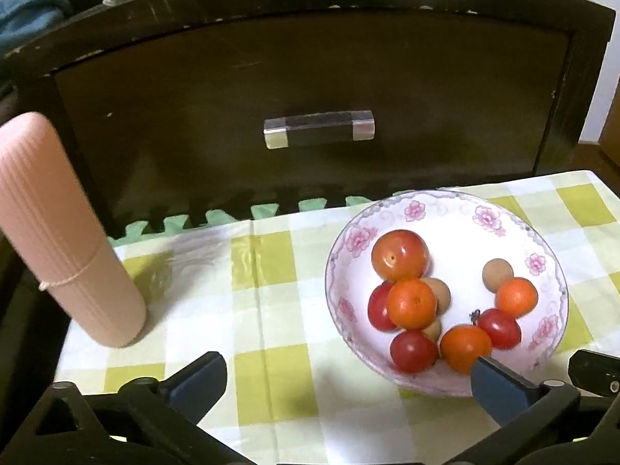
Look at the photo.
- the drawer handle len: 90 mm
- lens-to-pink ribbed case distance: 169 mm
- Distance (the pink ribbed case at (56, 232), the drawer handle at (319, 128)): 208 mm
